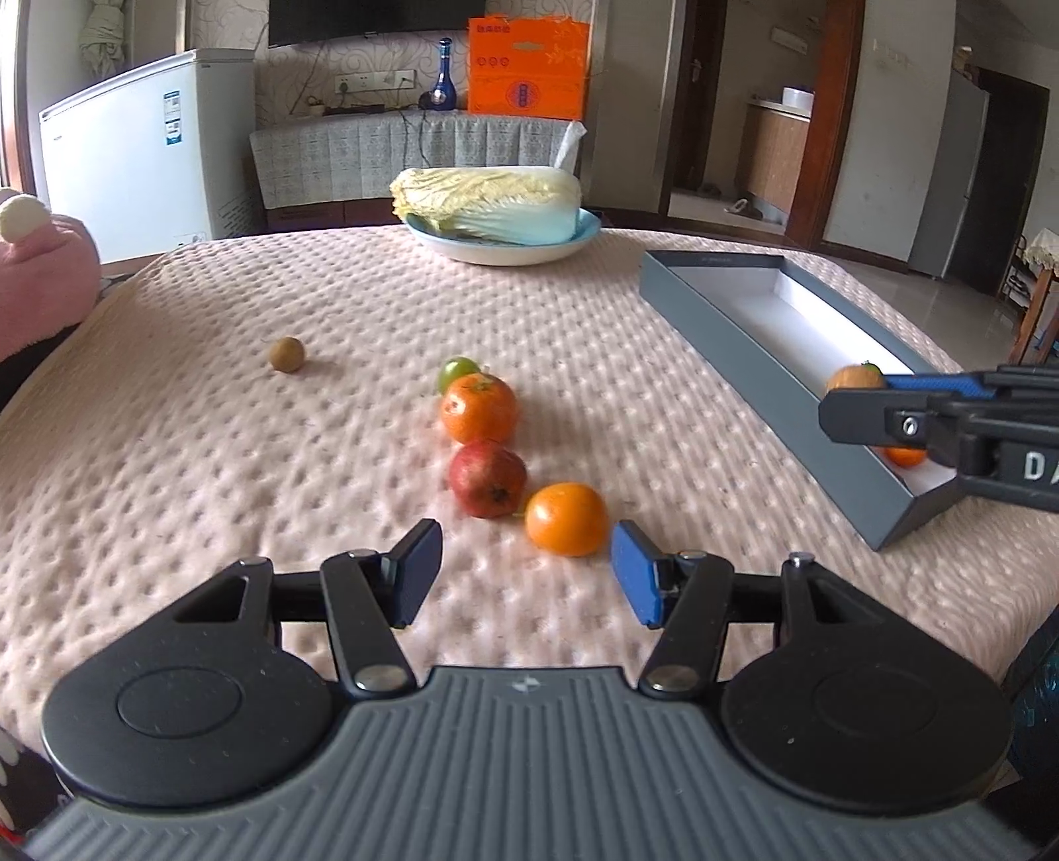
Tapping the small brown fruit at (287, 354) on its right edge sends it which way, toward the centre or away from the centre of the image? Away from the centre.
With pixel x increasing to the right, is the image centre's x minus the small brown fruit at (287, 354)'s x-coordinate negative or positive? Positive.
